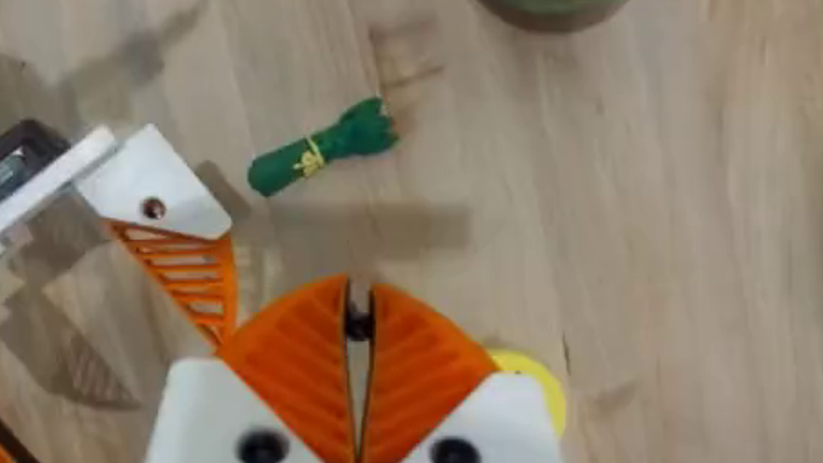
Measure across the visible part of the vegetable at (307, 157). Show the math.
Physical span ≈ 10.1 cm
Endpoints: (251, 186), (391, 116)
Apparent span = √((391 − 251)² + (186 − 116)²) = 157 px
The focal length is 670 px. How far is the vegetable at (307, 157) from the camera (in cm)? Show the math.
Distance from the camera = focal length × physical span ÷ apparent span = 670 × 10.1 ÷ 157 = 43.1 cm
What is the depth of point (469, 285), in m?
0.465
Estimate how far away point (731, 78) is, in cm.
47.1
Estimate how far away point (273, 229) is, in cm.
44.8
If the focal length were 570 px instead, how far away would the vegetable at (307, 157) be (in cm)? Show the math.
Distance from the camera = focal length × physical span ÷ apparent span = 570 × 10.1 ÷ 157 = 36.7 cm
